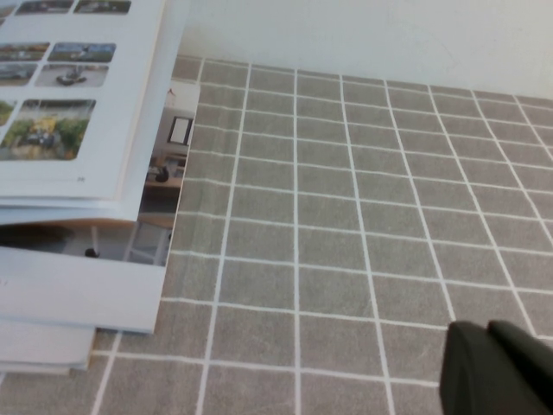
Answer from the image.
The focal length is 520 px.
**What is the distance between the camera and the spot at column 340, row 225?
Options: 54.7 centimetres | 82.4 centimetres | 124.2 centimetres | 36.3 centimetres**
36.3 centimetres

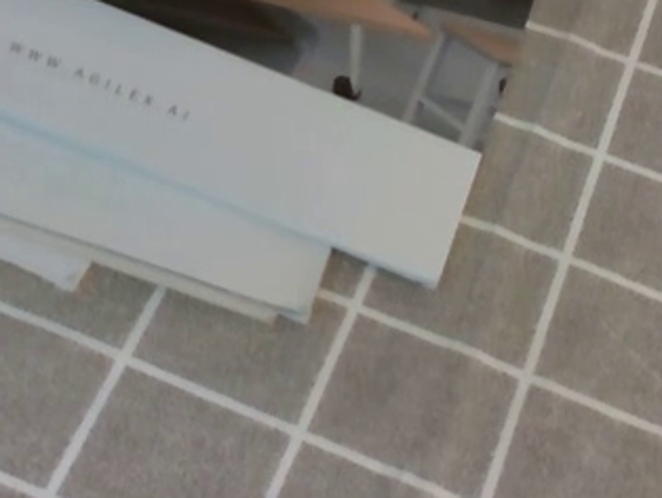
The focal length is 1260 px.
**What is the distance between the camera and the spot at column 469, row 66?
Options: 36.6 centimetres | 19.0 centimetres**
36.6 centimetres

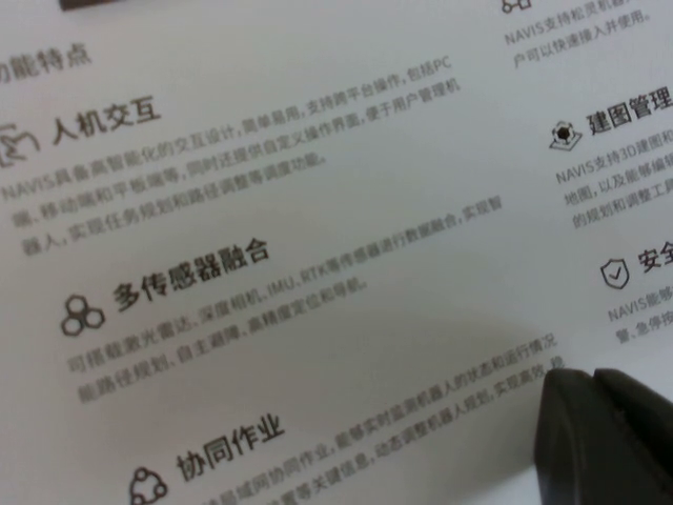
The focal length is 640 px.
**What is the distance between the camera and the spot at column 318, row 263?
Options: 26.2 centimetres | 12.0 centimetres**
12.0 centimetres

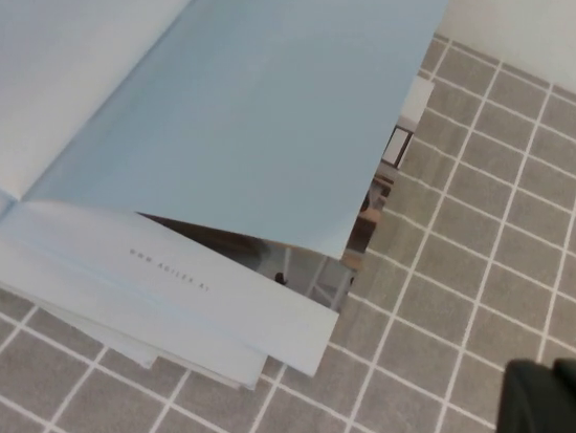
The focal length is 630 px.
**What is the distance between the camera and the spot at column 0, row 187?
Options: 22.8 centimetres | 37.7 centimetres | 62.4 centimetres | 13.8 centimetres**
37.7 centimetres

